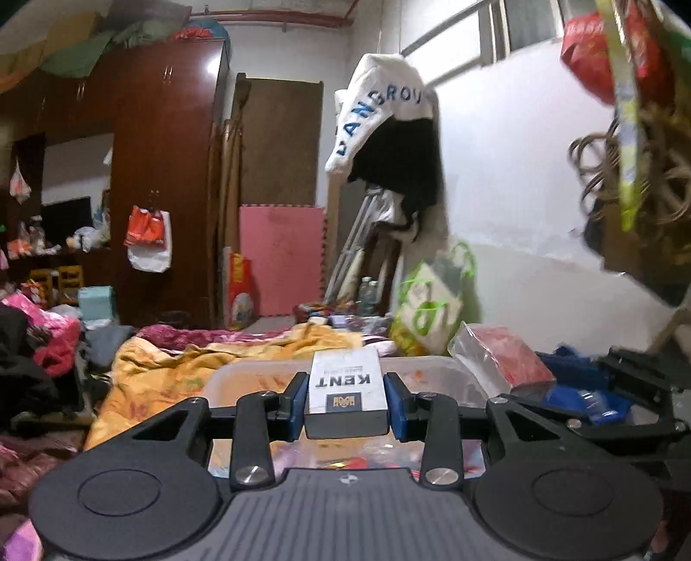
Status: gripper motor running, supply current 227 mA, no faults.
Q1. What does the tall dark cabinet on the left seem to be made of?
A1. It seems to be made of dark brown wood.

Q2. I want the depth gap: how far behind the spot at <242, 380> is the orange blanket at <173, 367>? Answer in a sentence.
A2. The orange blanket at <173, 367> sits 0.66 meters further back.

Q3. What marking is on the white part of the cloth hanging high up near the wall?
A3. It has large dark blue capital letters printed on it.

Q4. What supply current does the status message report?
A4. The reported supply current is 227 mA.

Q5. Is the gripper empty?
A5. No, it is holding a small box between its fingers.

